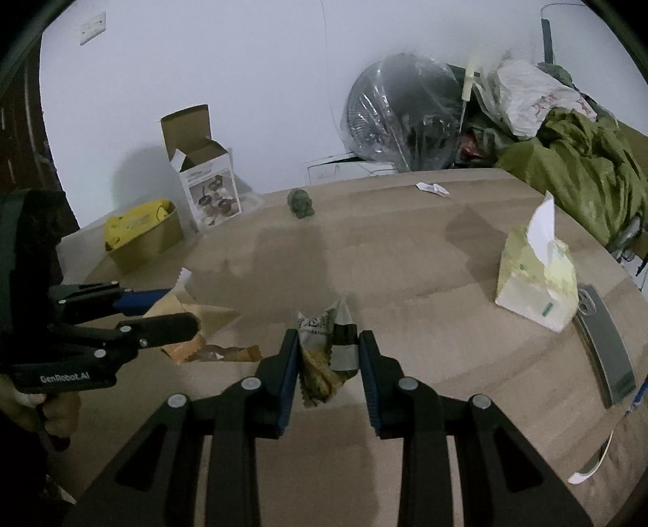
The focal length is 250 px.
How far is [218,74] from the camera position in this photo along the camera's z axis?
449mm

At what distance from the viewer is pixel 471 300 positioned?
23.1 cm

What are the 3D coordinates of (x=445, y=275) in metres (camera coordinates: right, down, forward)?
(0.136, 0.005, 0.264)

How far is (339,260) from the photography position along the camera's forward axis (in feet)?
1.006

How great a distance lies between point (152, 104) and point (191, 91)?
4.48 inches

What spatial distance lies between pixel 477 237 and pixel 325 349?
304 millimetres

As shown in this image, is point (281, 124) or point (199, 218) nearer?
point (199, 218)

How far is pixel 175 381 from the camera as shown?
196mm

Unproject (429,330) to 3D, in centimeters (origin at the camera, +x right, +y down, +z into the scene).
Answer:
(9.5, 5.6, 21.4)

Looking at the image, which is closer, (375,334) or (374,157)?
(375,334)

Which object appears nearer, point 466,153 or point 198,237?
point 198,237

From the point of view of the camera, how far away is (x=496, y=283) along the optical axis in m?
0.241

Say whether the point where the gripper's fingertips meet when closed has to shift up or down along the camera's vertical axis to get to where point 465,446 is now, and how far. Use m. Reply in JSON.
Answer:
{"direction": "down", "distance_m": 0.017}

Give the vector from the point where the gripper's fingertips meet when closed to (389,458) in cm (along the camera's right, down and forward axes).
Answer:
(4.3, 9.8, 0.7)

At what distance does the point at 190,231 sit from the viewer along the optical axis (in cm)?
41.3

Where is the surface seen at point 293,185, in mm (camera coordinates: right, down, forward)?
(-110, -270, 754)

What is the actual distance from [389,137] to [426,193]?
305 millimetres

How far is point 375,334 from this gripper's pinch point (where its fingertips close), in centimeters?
10.4

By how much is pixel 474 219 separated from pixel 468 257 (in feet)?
0.350

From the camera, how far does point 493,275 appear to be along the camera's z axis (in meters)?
0.252

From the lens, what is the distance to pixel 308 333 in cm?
11.4

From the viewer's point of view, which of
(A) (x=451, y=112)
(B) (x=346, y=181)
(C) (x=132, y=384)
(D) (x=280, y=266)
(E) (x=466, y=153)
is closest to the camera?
(C) (x=132, y=384)

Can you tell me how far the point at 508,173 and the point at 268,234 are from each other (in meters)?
0.615

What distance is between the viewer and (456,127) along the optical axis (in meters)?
0.521

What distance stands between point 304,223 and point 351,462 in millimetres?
331

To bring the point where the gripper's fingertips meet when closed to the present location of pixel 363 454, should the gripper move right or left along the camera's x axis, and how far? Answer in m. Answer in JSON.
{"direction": "right", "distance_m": 0.025}

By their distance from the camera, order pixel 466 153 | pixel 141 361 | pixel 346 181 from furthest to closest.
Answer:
1. pixel 466 153
2. pixel 346 181
3. pixel 141 361
